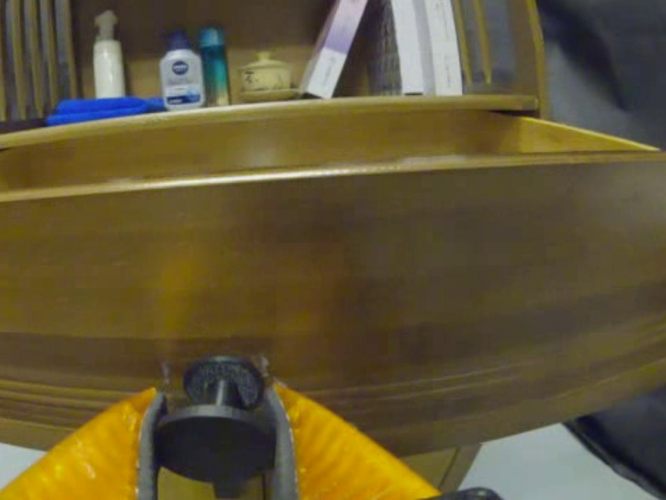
| the point at (532,482) behind the countertop at pixel (238,112) (depth) (millimetres) | 60 |
| the point at (314,131) depth from viewpoint (millimetres) | 350 |
| the countertop at pixel (238,112) → the point at (193,465) length (millimetres) | 294 |
